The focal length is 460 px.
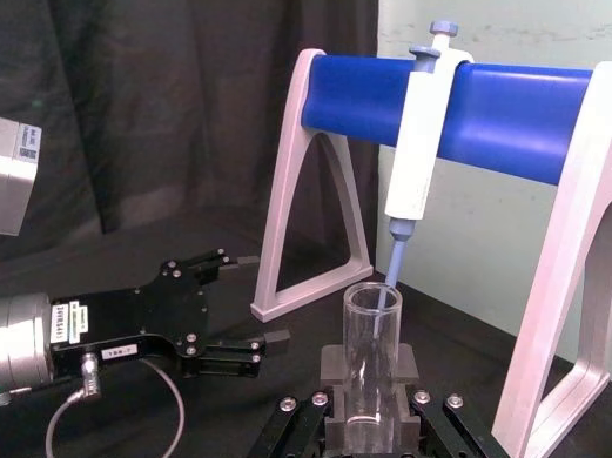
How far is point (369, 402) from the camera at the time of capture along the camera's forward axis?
14.3 cm

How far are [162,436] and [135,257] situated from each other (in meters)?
0.330

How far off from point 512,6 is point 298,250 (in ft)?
1.552

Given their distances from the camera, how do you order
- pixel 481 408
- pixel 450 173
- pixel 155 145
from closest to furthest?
pixel 481 408 → pixel 155 145 → pixel 450 173

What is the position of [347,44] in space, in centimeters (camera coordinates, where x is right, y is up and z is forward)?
(7.1, 31.9, 78.0)

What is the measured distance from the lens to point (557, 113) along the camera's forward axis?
0.878 feet

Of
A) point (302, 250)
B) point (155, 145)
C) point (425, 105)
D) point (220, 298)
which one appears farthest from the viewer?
point (155, 145)

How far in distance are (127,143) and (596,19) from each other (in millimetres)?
673

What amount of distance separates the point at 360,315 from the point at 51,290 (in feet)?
1.813

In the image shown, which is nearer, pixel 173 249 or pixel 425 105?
pixel 425 105

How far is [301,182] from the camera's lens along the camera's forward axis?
89.5 centimetres

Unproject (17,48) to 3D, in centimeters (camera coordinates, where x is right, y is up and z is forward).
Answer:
(-34.8, 21.8, 56.5)

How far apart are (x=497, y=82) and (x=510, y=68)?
12 millimetres

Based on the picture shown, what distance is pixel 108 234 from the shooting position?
0.718 meters

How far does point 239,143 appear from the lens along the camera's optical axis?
31.35 inches

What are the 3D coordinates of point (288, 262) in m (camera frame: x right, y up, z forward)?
(-0.023, -0.045, 0.638)

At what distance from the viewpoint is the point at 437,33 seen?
12.06 inches

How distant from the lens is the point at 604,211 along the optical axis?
0.265 m

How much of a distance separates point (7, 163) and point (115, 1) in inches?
20.37

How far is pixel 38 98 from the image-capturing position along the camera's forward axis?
59.8cm

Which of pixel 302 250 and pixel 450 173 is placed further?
pixel 450 173

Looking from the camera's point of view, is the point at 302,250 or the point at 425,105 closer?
the point at 425,105

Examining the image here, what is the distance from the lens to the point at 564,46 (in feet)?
1.993
